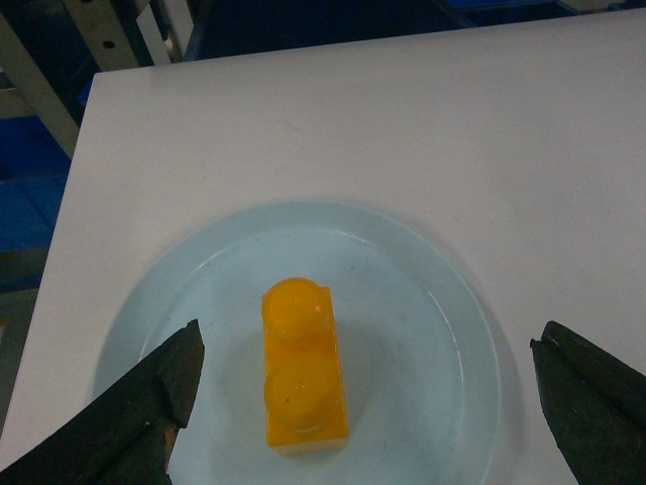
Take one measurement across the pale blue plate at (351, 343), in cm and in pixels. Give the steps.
Actual size ≈ 18.4 cm
Edge pixels: (105, 343), (492, 343)
Size in pixels = 492 - 105 = 387 px
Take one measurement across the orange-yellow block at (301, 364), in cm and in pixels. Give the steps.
Actual size ≈ 2.7 cm
Edge pixels: (266, 368), (339, 361)
Size in pixels = √((339 - 266)² + (368 - 361)²) = 73 px
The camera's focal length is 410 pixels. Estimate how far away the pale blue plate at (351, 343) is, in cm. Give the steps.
Distance from the camera = focal length × actual size / size in pixels = 410 × 18.4 / 387 = 19.5 cm
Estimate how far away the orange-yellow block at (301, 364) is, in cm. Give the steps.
Distance from the camera = focal length × actual size / size in pixels = 410 × 2.7 / 73 = 15.2 cm
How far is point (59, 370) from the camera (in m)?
0.202
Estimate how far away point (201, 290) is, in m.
0.221
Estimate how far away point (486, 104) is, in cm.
31.3
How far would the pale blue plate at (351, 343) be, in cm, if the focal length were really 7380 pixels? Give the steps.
Distance from the camera = focal length × actual size / size in pixels = 7380 × 18.4 / 387 = 350.9 cm
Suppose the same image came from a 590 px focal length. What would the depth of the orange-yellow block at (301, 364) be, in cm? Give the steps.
Distance from the camera = focal length × actual size / size in pixels = 590 × 2.7 / 73 = 21.8 cm
